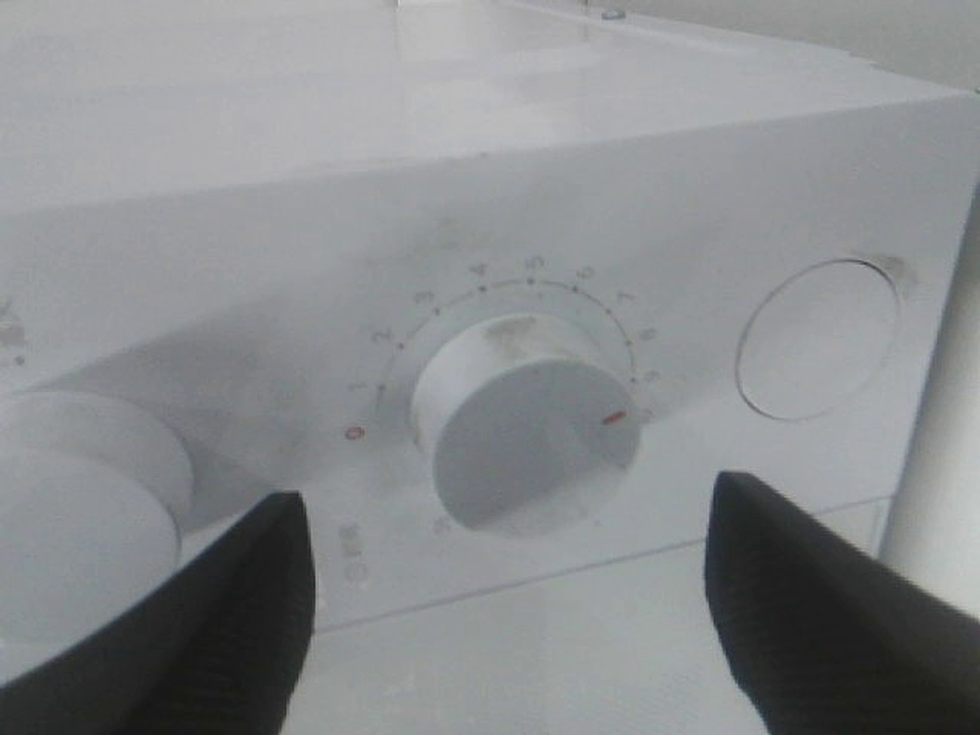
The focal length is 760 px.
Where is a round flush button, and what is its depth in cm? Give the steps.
Position in the image: (818, 342)
Edges: (752, 406), (883, 275)
Span in pixels = √((883 − 752)² + (406 − 275)²) = 185 px
Physical span ≈ 3.4 cm
Distance from the camera = focal length × physical span ÷ span in pixels = 760 × 3.4 ÷ 185 = 14.0 cm
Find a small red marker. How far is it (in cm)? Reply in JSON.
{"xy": [614, 418], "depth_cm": 12.7}
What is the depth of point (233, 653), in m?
0.107
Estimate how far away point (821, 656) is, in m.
0.089
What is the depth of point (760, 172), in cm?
13.0
